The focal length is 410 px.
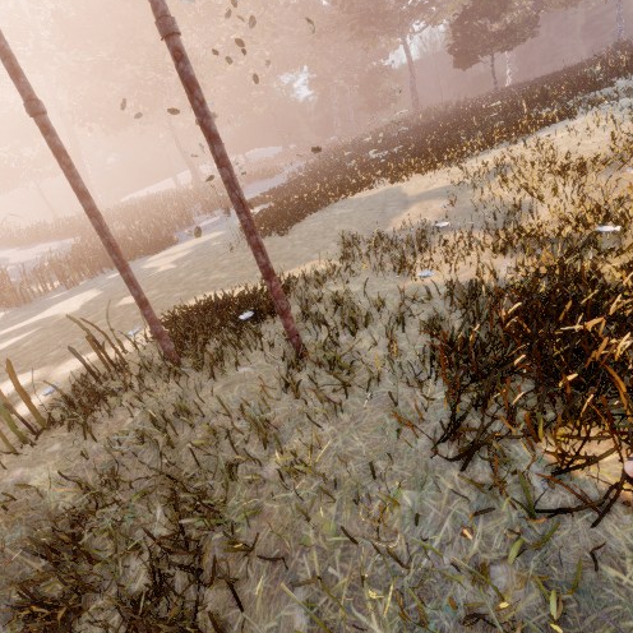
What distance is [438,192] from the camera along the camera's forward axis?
12395 millimetres

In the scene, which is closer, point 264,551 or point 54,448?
point 264,551

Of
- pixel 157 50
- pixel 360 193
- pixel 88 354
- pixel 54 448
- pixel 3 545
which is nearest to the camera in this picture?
pixel 3 545

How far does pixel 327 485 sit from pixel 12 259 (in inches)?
1185

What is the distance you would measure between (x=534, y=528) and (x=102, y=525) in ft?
13.0

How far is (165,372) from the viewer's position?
5.63 metres

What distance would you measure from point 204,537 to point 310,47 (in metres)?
79.5

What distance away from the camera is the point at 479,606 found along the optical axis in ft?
8.76

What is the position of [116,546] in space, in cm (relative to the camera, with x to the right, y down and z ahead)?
(-191, 219, 393)

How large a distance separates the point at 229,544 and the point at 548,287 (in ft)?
14.5

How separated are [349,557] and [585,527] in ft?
5.18

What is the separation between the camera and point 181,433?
15.5ft

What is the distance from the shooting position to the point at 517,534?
8.37 feet

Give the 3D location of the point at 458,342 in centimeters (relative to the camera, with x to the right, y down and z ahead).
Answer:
(142, 26, 410)

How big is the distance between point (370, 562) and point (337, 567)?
0.86 feet

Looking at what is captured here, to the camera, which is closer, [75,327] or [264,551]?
[264,551]

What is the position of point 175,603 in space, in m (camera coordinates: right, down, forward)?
(-1.14, 2.31, 3.33)

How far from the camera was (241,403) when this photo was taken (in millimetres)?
4488

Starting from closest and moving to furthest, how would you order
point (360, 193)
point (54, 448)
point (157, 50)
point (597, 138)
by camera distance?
1. point (54, 448)
2. point (597, 138)
3. point (360, 193)
4. point (157, 50)

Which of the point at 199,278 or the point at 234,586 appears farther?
the point at 199,278

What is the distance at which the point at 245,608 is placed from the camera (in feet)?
10.9

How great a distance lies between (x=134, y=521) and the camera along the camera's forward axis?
4.18 metres

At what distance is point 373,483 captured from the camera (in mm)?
3402
